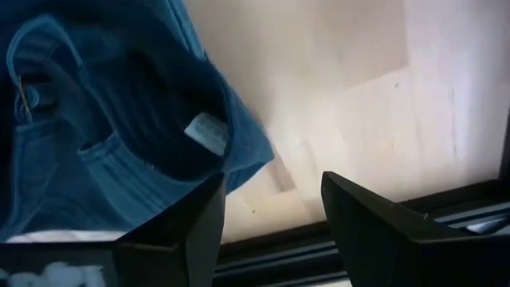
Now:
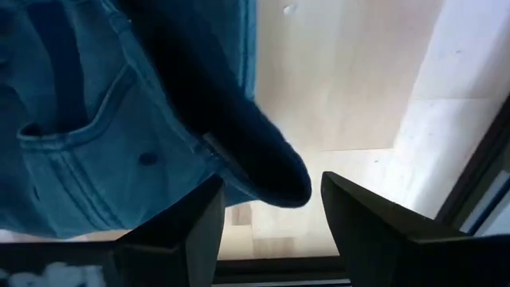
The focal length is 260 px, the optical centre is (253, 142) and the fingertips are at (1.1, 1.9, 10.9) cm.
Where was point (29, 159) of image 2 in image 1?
[90, 168]
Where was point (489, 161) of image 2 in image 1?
out of view
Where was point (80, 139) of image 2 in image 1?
[116, 140]
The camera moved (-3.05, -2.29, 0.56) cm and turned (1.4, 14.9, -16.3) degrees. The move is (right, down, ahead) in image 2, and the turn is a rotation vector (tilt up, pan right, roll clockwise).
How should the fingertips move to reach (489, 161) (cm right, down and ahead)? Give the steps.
Same point in image 1: out of view, so can't triangulate
Depth by eye ≈ 15.8 cm
Right of the camera ≈ 14.6 cm
Down from the camera ≈ 1.2 cm
From the fingertips = (right, down, depth) − fingertips = (14.6, 1.2, 15.8) − (1.1, 1.9, 10.9) = (13.5, -0.7, 4.9) cm
Between the fingers? no
